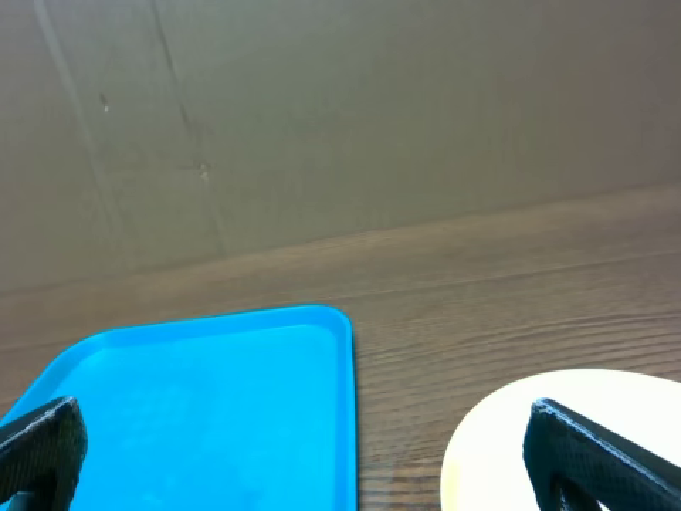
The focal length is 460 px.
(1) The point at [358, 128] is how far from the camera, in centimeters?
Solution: 58.0 centimeters
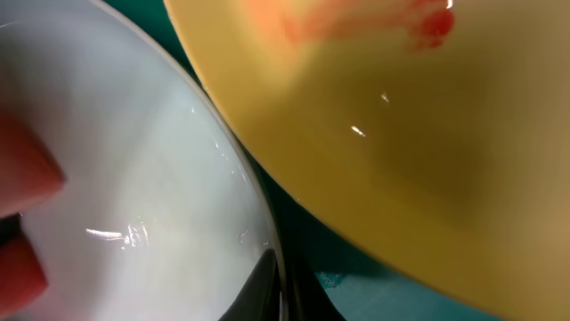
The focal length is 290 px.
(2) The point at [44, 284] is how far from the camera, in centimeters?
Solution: 13.4 centimeters
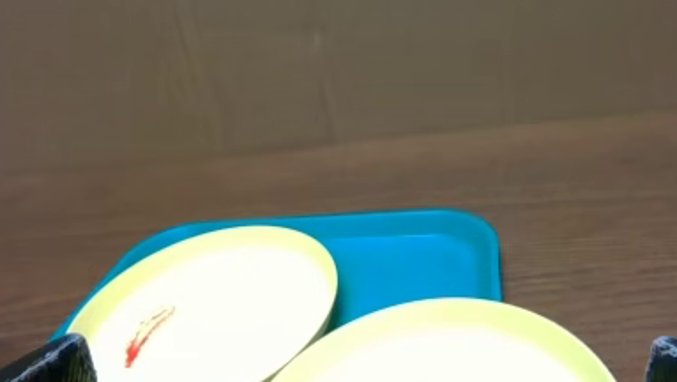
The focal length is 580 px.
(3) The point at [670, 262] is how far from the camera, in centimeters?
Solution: 36.9 centimeters
